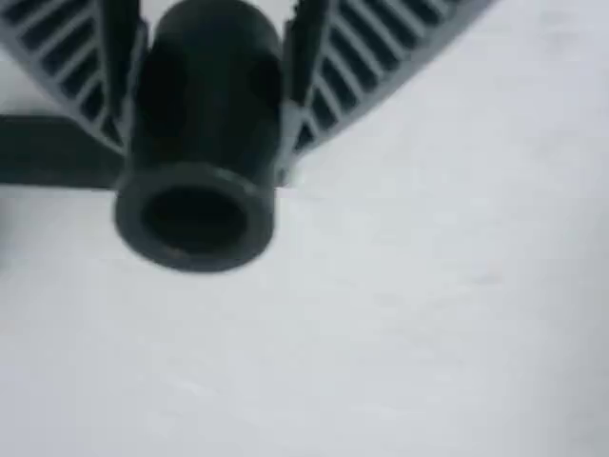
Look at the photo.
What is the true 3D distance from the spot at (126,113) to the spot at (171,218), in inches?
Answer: 1.2 inches
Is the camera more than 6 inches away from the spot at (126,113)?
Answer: no
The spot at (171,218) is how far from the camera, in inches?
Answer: 4.3 inches
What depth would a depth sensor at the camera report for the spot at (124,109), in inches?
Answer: 4.4 inches
